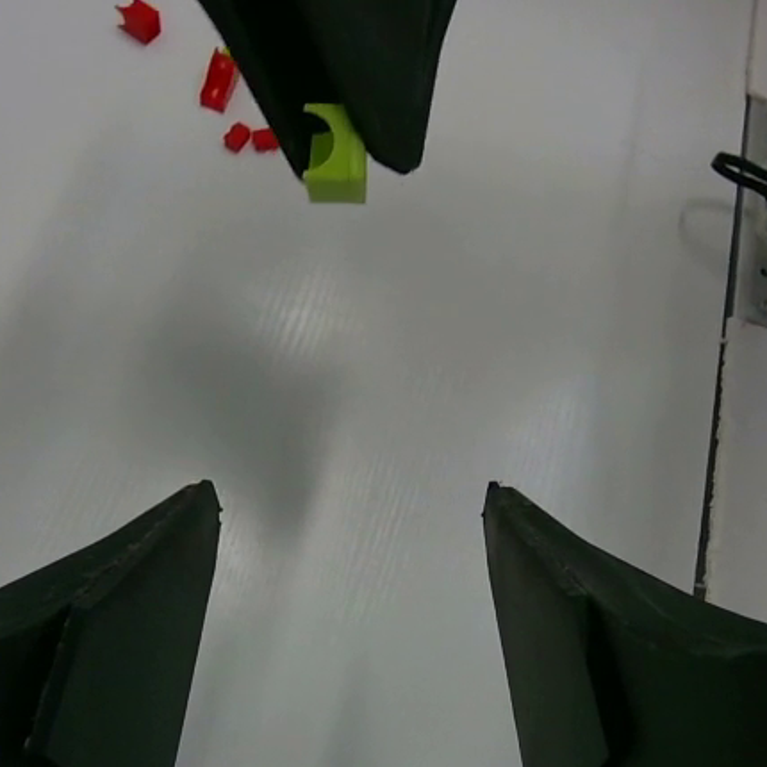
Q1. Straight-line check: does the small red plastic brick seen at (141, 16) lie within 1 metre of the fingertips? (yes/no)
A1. yes

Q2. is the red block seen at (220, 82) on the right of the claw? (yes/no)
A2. no

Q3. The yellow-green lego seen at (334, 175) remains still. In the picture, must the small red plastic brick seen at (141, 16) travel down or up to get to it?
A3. down

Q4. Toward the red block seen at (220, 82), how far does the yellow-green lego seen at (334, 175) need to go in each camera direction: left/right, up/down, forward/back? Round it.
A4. 0.09 metres left, 0.16 metres up and 0.29 metres forward

